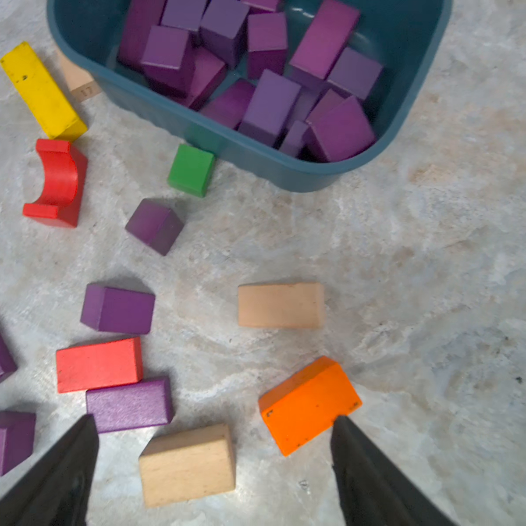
from the fingertips, is the red block under 10 centimetres away
(a) No (b) Yes
a
